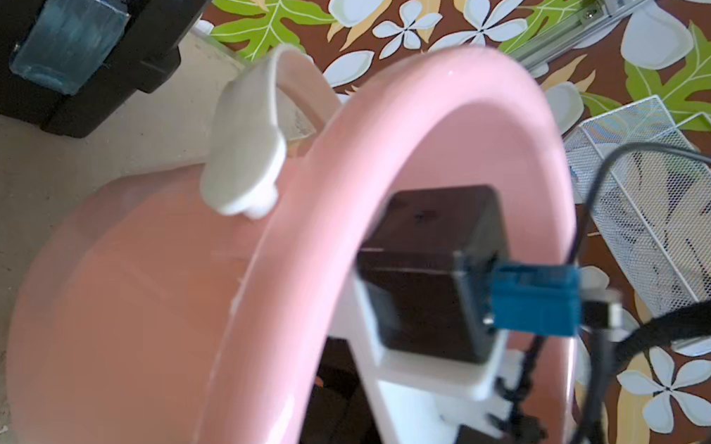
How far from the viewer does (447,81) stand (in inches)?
4.10

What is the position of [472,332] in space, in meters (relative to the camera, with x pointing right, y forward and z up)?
(0.024, 0.116, -0.023)

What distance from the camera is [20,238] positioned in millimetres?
282

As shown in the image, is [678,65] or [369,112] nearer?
[369,112]

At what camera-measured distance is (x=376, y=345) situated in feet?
0.411

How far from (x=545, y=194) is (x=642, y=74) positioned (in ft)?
2.421

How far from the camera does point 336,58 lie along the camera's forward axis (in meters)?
0.766

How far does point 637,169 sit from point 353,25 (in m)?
0.437

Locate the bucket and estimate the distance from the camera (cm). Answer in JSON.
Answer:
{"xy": [260, 344], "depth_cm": 6.6}

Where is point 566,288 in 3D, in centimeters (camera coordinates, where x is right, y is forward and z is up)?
(4.3, 11.7, -1.4)

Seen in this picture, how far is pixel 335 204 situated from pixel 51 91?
0.310 metres

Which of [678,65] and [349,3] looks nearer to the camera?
[349,3]

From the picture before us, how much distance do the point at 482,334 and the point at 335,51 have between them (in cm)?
69.2

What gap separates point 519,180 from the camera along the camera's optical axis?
180 mm

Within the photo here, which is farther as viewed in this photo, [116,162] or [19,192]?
[116,162]

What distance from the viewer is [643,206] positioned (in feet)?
2.547

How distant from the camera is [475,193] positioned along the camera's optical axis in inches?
4.92

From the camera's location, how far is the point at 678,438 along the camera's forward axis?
69.5 cm
